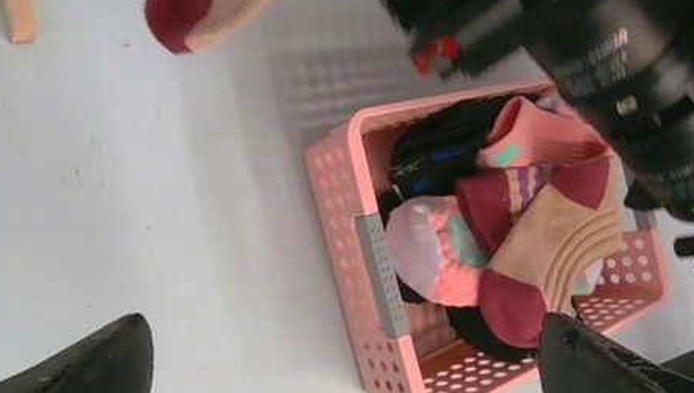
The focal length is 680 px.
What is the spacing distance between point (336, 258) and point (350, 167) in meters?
0.079

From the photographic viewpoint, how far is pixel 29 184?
39.5cm

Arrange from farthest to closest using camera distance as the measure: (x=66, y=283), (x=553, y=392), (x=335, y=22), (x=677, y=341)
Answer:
(x=677, y=341) > (x=335, y=22) > (x=66, y=283) > (x=553, y=392)

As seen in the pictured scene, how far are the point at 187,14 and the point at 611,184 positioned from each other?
0.363 meters

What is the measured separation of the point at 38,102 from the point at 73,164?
1.59 inches

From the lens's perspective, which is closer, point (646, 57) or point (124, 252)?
point (646, 57)

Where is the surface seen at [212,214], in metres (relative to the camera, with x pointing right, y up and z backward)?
(-0.090, -0.013, -0.454)

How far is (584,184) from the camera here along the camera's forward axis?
53.4 centimetres

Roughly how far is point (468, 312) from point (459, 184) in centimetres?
9.8

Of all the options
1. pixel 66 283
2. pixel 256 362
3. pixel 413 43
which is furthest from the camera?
pixel 256 362

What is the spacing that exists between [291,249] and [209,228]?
63mm

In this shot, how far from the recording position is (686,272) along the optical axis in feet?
2.461

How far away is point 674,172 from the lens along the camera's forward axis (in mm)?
242

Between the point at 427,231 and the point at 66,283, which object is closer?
the point at 66,283

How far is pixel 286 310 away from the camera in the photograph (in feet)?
1.553

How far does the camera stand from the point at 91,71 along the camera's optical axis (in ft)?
1.397

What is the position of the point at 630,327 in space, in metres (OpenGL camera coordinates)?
(0.291, -0.135, -0.682)

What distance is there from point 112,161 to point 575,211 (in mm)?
350

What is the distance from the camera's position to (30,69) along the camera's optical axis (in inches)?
15.99

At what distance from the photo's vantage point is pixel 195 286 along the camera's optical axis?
0.440 m

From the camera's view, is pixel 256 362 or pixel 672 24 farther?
pixel 256 362

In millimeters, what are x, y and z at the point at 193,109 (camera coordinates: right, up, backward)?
(-103, 57, -458)

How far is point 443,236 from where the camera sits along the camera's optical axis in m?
0.484
